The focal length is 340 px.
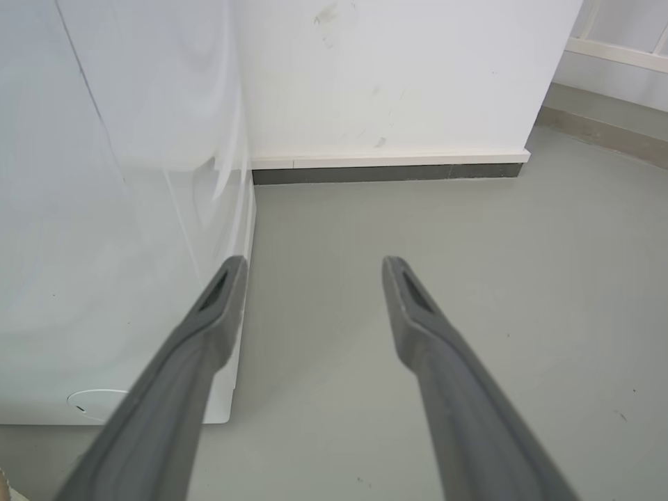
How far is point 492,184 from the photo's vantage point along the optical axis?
35.66 inches

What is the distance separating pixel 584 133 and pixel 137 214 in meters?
1.344

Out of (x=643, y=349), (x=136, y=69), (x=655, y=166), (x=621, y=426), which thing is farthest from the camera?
(x=655, y=166)

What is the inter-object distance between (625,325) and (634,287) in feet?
0.383

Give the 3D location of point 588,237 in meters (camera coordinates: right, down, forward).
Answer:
(0.550, -0.028, 0.771)

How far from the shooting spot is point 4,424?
41.0 cm

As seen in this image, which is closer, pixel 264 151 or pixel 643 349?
pixel 643 349

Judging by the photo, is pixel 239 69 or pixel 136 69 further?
pixel 239 69

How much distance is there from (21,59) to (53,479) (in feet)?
1.608

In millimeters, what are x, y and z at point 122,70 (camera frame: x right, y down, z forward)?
(-115, -98, 175)

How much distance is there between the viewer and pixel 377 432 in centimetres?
45.6

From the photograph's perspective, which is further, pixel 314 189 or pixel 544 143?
pixel 544 143

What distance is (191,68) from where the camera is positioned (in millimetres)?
311

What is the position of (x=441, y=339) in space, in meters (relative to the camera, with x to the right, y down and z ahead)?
(0.025, 0.021, 0.082)

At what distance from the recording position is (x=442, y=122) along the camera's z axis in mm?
804

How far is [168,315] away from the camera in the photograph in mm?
259

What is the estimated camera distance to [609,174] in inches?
37.92

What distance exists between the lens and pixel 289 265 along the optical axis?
0.675 meters

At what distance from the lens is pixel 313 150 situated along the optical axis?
82.8 cm

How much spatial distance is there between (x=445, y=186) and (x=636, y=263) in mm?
419

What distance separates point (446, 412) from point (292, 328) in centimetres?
51.7

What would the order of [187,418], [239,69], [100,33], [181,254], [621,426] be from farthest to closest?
[239,69]
[621,426]
[181,254]
[100,33]
[187,418]

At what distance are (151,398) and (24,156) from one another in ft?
0.566
